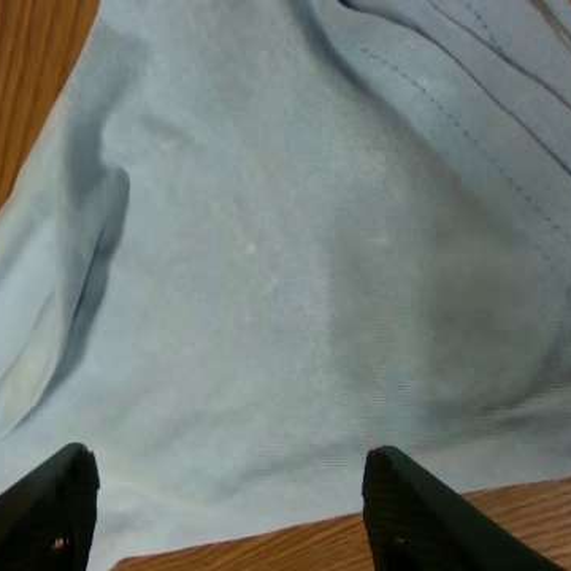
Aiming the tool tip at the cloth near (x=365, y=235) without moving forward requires 4 cm to the right and 2 cm up.
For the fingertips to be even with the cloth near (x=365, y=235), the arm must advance 7 cm.
